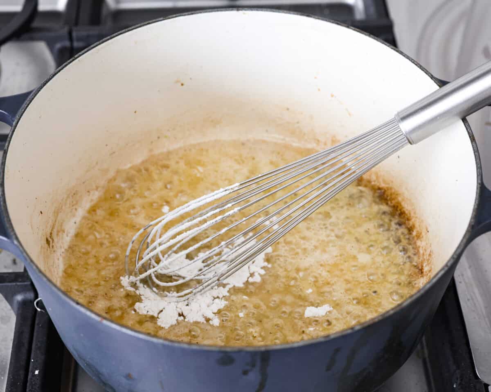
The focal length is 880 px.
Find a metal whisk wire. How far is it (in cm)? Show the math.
Position in the image: (268, 227)
Edge pixels: (131, 279), (402, 132)
Span in the image = sqrt((402 - 131)^2 + (279 - 132)^2) = 308 px
Real span ≈ 17.0 cm
Distance = focal length * real span / span in the image = 880 * 17.0 / 308 = 48.6 cm
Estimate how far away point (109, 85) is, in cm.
54.0
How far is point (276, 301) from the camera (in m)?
0.495
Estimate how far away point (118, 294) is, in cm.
50.3
